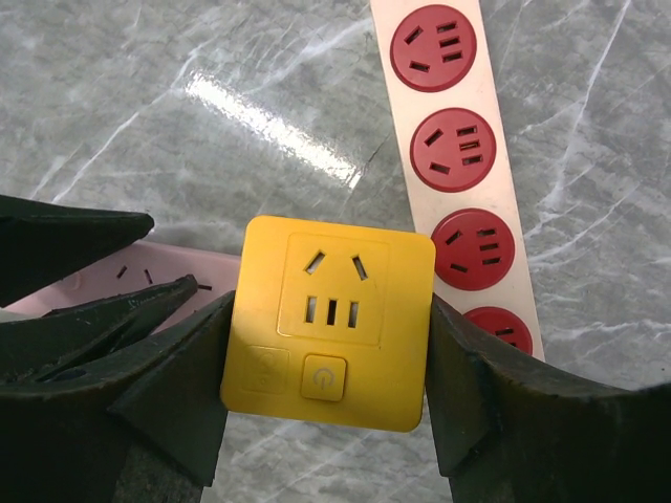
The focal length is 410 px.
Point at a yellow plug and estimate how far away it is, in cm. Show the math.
Pixel: (329, 337)
Edge pixels: (318, 422), (341, 225)
Apparent size = √((341 - 318)² + (422 - 225)²) = 198 px
Real size ≈ 5.8 cm
Depth = focal length · real size / apparent size = 410 · 5.8 / 198 = 12.0 cm
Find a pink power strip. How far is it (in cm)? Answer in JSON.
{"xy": [145, 264], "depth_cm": 19.9}
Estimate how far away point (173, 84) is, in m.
0.22
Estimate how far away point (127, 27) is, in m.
0.22
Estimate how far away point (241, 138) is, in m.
0.22
